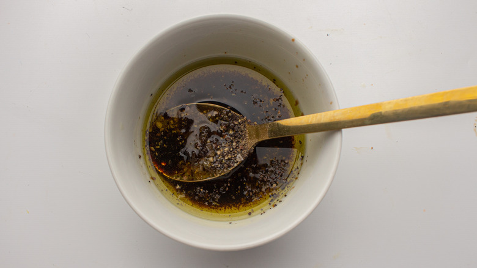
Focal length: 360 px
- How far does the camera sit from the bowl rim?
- The bowl rim sits about 0.168 m away.
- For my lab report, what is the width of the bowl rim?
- That'd be about 0.111 m.
